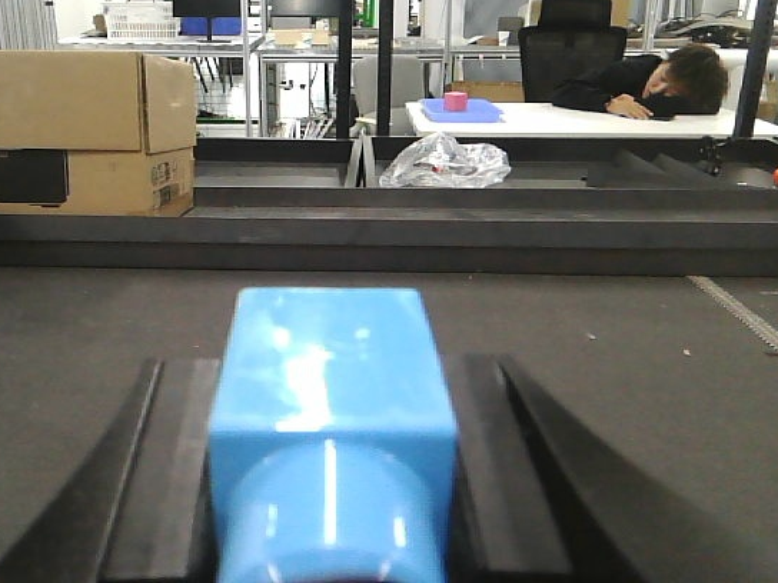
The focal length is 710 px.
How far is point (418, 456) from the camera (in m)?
0.080
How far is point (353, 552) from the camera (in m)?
0.070
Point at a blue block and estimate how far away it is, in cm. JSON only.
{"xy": [333, 376], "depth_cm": 8.9}
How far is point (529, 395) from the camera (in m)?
0.096
